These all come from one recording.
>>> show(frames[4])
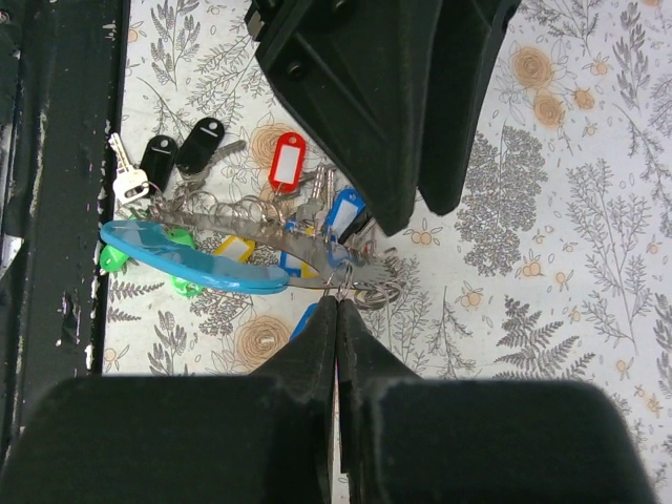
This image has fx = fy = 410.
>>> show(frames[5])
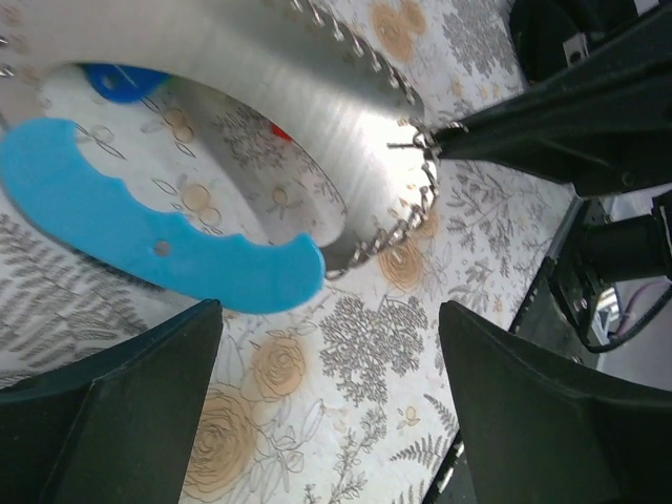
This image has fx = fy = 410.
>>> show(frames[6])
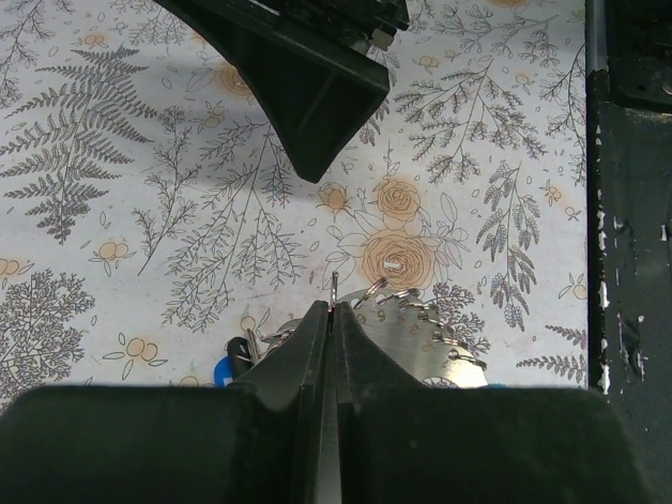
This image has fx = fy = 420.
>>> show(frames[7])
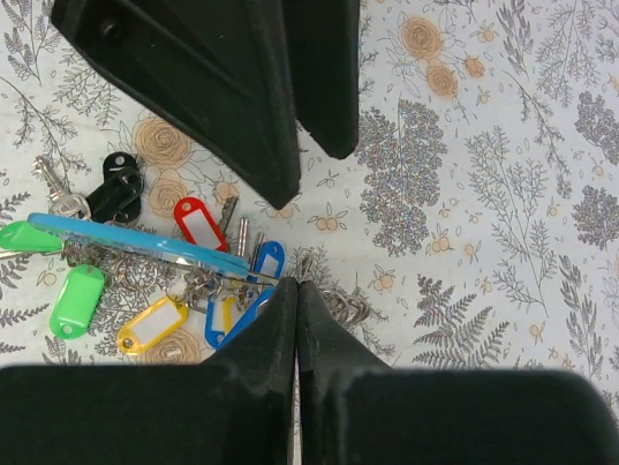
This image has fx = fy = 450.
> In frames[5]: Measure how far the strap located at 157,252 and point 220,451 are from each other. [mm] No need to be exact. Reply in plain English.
roughly 81mm
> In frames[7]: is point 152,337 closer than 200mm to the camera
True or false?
false
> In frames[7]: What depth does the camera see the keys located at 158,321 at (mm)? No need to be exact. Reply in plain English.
Roughly 292mm.
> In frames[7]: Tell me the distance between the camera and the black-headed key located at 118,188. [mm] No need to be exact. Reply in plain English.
It's about 293mm away.
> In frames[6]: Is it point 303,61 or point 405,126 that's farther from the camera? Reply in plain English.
Farther: point 405,126
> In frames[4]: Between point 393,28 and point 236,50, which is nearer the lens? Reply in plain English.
Closer: point 393,28
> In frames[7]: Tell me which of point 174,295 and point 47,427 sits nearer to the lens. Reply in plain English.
Point 47,427 is closest.
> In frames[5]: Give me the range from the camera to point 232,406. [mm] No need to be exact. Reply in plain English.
165mm or so.
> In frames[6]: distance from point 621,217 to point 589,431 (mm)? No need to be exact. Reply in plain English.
Best guess: 266mm.
